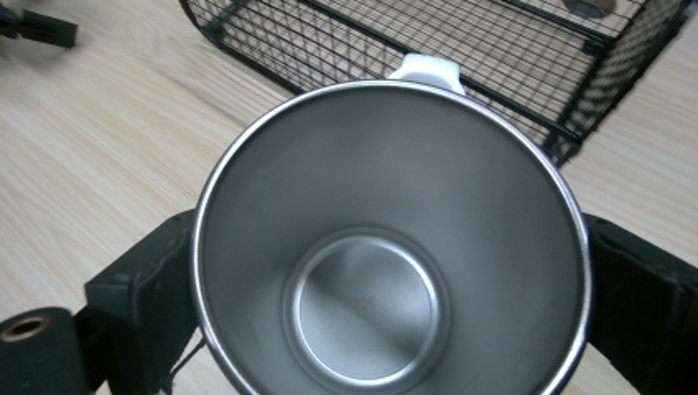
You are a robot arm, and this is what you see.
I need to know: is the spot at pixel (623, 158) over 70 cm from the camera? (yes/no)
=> No
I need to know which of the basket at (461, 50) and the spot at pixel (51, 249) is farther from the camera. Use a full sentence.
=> Between the spot at pixel (51, 249) and the basket at (461, 50), the one that lies farther from the camera is the basket at (461, 50).
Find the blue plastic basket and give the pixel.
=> I don't see a blue plastic basket.
